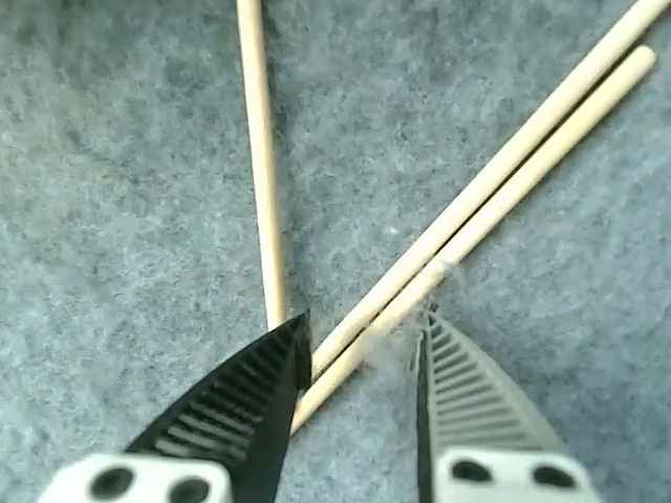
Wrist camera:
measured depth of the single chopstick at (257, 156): 12cm
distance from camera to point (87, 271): 14cm
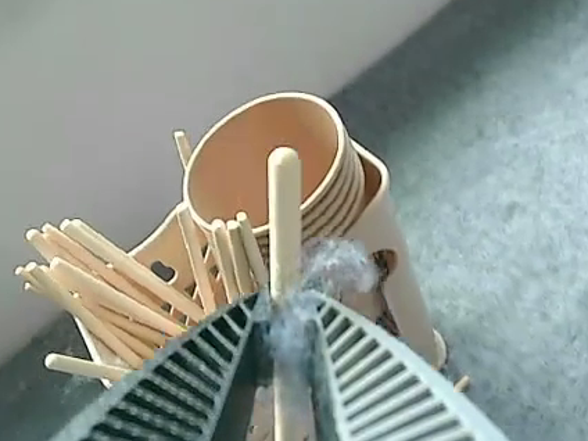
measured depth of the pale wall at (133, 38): 44cm
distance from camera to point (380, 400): 10cm
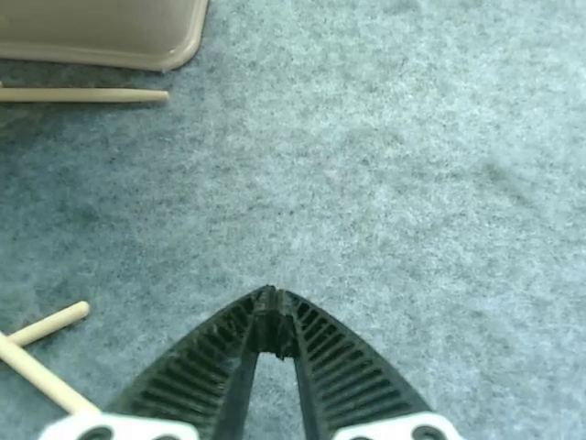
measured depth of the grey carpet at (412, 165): 18cm
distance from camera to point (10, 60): 19cm
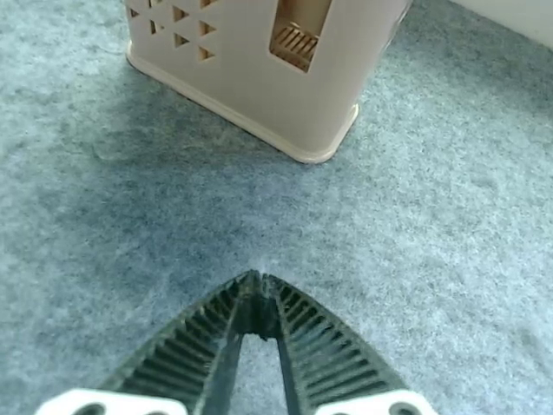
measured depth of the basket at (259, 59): 20cm
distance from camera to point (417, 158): 25cm
